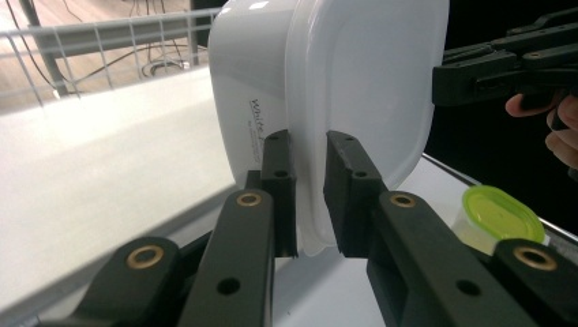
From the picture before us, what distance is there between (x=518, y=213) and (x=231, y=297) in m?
0.51

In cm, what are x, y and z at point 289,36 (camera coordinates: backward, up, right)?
(-10.6, 4.6, 0.0)

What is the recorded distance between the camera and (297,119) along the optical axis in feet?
0.37

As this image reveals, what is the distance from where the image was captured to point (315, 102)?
4.38 inches

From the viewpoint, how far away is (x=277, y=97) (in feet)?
0.44

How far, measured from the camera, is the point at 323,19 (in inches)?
4.09

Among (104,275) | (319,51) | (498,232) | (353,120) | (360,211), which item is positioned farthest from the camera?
(498,232)

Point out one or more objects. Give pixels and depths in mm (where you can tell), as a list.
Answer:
- green lid (499, 213): 423 mm
- wire basket (102, 47)
- white tub (327, 96): 119 mm

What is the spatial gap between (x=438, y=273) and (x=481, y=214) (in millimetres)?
439

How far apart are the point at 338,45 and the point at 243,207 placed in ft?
0.27

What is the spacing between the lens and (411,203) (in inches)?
2.93

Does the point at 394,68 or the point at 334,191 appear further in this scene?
the point at 394,68

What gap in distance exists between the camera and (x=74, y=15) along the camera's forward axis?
7.416ft

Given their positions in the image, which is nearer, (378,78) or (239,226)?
(239,226)

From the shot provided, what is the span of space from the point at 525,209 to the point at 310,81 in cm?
47.2

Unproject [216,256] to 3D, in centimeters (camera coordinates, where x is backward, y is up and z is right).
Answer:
(-5.7, -1.8, -1.4)

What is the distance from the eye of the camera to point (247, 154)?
0.574 feet

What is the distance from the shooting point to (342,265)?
0.38 metres
